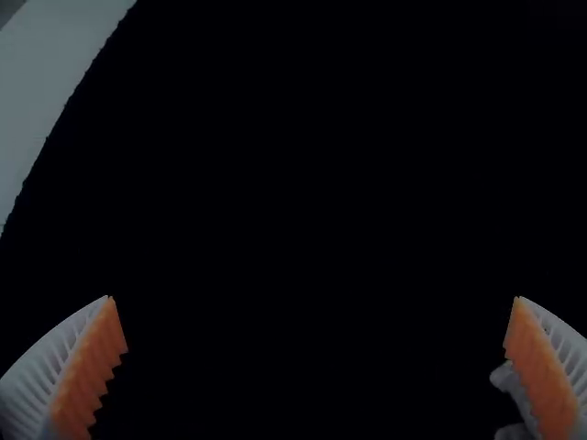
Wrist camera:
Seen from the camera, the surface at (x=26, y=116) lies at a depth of 0.341 metres.
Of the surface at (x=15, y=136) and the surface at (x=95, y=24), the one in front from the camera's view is the surface at (x=15, y=136).
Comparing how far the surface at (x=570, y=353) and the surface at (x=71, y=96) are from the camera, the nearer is the surface at (x=570, y=353).
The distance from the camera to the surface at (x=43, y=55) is 0.395 metres.
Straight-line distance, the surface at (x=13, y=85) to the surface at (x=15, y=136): 0.084 metres.
